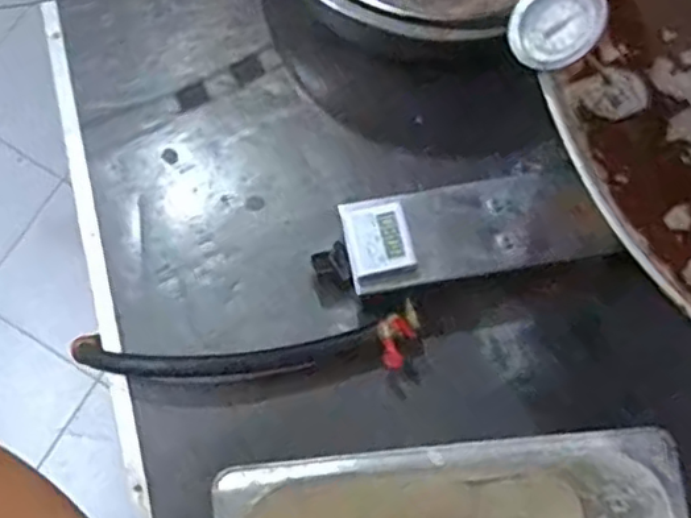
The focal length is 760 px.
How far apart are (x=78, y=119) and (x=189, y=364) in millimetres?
274

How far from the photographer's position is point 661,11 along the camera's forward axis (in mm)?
534

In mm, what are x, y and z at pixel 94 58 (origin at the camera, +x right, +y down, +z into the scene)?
(-252, -201, 756)

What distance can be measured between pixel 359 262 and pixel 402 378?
0.126 m

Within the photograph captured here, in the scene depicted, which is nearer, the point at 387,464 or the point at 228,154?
the point at 387,464

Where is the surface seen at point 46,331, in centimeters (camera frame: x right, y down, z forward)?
(-58.6, 14.2, 145.9)

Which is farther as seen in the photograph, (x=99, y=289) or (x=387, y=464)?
(x=99, y=289)

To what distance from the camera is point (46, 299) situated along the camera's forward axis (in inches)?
58.01

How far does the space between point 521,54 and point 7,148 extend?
1361 mm

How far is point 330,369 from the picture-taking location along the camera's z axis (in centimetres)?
69.1

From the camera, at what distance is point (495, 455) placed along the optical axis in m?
0.546

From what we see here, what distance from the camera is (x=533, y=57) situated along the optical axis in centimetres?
44.3

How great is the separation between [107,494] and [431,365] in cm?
93.3

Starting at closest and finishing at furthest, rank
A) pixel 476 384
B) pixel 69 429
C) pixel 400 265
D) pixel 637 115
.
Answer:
pixel 637 115
pixel 400 265
pixel 476 384
pixel 69 429

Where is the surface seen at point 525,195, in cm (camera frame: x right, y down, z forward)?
(15.7, -5.5, 68.1)

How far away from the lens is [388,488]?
0.641m

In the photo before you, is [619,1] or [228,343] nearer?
[619,1]

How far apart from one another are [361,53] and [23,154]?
1.040 meters

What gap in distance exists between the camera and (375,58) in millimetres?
750

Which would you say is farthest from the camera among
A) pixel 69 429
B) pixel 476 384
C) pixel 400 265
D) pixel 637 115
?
pixel 69 429

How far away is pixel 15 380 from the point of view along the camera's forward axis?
1419 millimetres

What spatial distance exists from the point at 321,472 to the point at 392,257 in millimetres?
194

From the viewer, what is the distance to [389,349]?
0.654m
